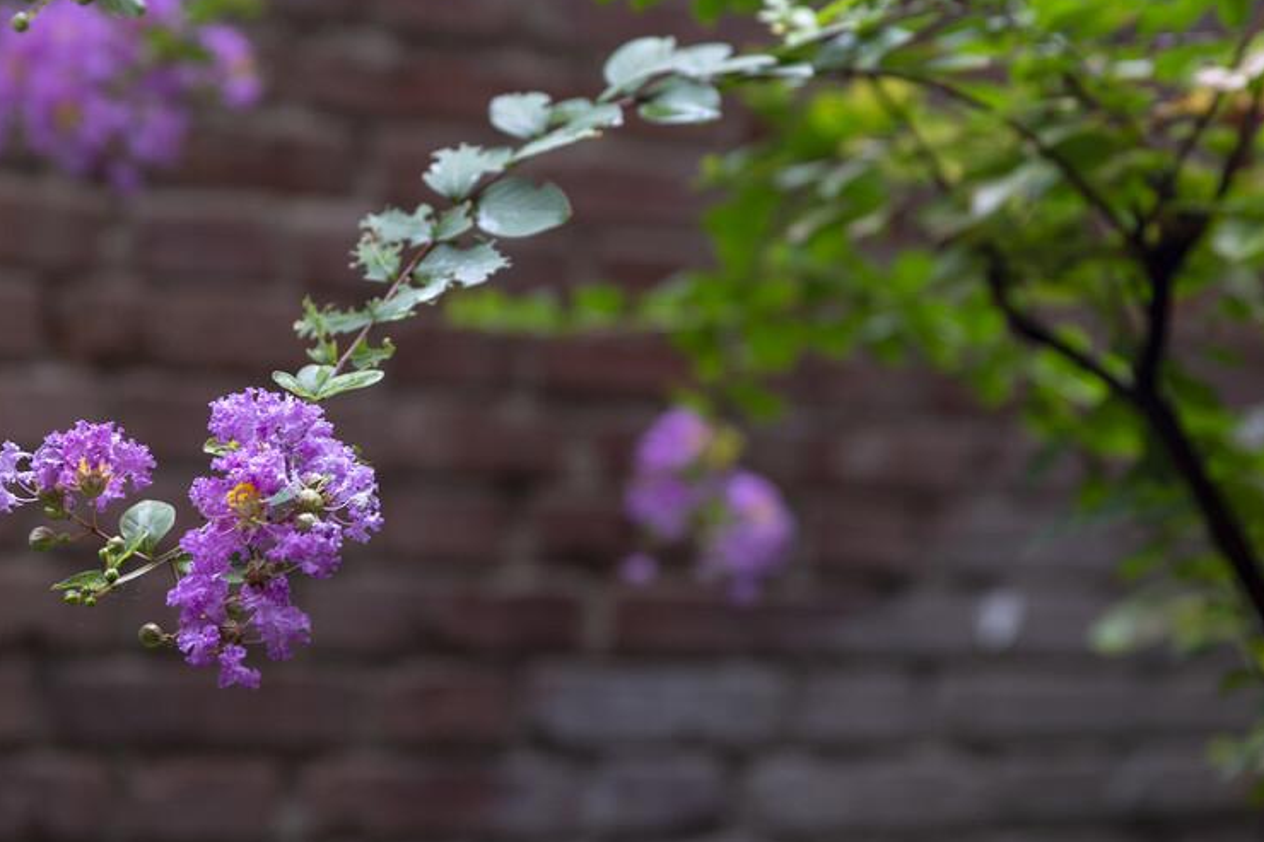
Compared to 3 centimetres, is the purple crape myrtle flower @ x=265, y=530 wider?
yes
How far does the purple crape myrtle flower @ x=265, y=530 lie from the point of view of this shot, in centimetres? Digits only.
120.4
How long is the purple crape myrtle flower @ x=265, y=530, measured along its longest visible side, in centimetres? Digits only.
12.1
